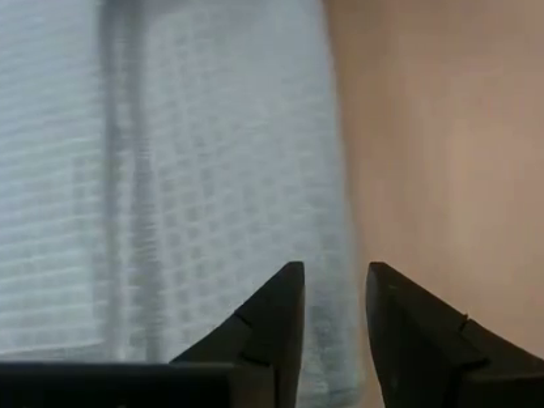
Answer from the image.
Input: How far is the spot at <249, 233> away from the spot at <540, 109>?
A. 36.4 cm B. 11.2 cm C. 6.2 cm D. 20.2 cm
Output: B. 11.2 cm
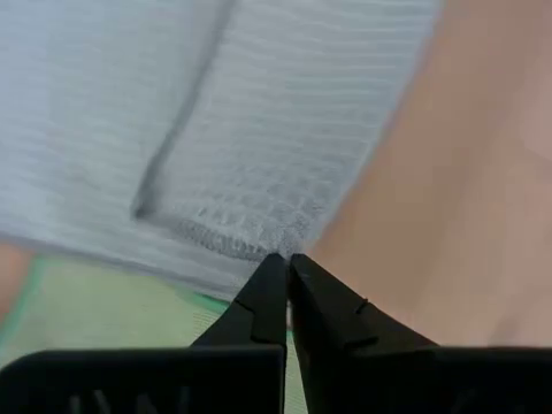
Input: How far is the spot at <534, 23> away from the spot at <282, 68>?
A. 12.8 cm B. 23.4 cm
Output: A. 12.8 cm
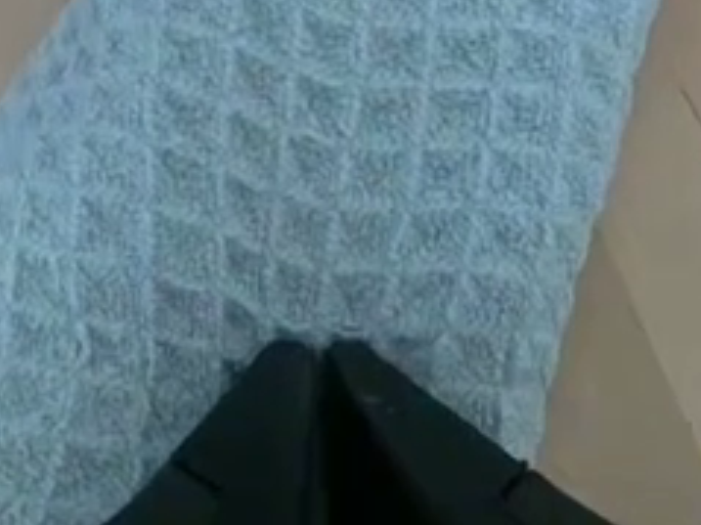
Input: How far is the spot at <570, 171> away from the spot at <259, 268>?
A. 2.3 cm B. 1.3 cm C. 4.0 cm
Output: C. 4.0 cm
